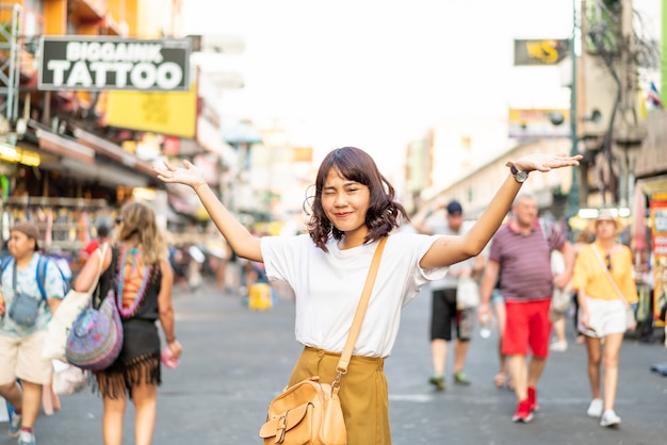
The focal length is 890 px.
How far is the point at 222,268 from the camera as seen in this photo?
35.2 meters

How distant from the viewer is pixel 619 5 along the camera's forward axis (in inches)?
963

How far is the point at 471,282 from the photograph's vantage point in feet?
30.5

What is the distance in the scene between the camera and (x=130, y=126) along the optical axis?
74.1 ft

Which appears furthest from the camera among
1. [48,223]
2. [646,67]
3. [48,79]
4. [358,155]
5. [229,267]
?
[229,267]

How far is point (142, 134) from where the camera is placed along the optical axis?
27.4 meters

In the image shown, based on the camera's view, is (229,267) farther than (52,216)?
Yes

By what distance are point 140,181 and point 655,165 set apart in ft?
43.5

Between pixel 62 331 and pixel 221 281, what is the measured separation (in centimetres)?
3001

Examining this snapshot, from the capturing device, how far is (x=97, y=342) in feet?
16.6

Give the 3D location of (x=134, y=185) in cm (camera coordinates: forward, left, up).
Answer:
(2342, 522, 97)

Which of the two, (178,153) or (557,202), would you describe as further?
(557,202)

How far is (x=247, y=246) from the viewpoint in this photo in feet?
10.8

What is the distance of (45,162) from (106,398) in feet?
42.1

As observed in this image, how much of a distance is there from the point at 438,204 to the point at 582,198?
2164 centimetres

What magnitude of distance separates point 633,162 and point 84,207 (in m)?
14.4

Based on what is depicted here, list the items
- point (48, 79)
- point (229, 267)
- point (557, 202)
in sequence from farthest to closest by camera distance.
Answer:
point (557, 202)
point (229, 267)
point (48, 79)

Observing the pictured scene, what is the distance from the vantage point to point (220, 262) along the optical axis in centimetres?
3625

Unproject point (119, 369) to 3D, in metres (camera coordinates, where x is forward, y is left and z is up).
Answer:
(5.30, 1.27, -0.88)

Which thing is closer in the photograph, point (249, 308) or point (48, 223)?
point (48, 223)

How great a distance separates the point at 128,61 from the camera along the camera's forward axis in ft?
39.0

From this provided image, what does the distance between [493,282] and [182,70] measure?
19.3 feet

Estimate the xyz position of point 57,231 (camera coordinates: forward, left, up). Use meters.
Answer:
(16.27, 5.05, -0.17)
